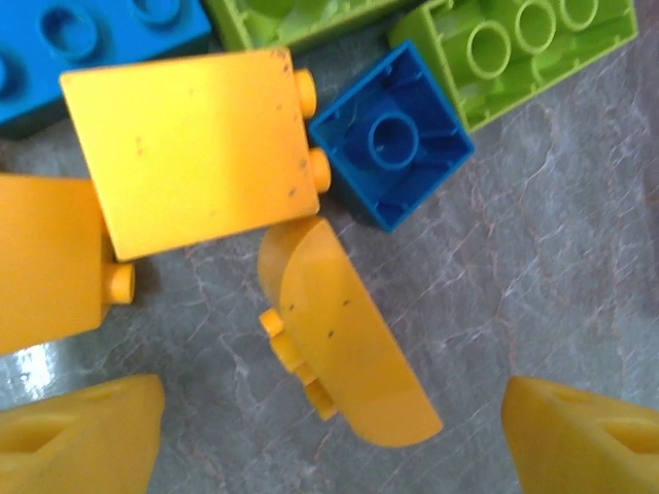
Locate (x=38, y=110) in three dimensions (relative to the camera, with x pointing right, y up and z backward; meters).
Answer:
(-0.056, 0.025, -0.076)

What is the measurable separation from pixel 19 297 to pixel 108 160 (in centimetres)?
3.0

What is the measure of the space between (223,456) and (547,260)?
5.04 inches

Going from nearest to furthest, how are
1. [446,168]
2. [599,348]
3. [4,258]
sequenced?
1. [4,258]
2. [446,168]
3. [599,348]

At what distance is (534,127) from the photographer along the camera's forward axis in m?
0.135

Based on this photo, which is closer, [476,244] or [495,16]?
[495,16]

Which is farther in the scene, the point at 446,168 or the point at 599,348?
the point at 599,348

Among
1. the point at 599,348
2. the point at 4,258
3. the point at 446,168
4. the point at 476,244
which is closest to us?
the point at 4,258

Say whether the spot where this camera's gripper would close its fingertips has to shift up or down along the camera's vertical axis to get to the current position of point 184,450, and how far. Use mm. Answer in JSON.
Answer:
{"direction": "down", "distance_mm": 23}

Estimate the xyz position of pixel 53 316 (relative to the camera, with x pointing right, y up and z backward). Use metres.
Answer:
(-0.053, -0.014, -0.076)

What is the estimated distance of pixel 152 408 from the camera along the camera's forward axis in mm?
89

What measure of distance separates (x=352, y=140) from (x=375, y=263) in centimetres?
4.1

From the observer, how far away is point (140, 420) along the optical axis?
83mm

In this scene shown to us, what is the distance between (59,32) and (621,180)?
18.1cm

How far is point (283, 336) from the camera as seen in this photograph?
90mm

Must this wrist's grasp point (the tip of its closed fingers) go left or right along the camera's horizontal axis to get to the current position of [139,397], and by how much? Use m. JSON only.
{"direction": "left", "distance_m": 0.040}

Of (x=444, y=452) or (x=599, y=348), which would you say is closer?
(x=444, y=452)

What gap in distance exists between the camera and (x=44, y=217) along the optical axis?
72mm

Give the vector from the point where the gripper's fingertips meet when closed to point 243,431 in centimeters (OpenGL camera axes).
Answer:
(-2.7, -2.0, -2.5)

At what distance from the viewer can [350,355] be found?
8.9 centimetres

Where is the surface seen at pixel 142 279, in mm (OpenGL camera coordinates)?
(-48, -9, -101)

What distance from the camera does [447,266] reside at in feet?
0.435

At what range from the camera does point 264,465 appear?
4.81 inches

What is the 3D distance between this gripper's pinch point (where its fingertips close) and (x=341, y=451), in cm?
5.0

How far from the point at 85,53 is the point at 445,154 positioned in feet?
0.264

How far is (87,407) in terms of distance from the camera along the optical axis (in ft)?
0.243

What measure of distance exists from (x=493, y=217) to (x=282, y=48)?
0.305ft
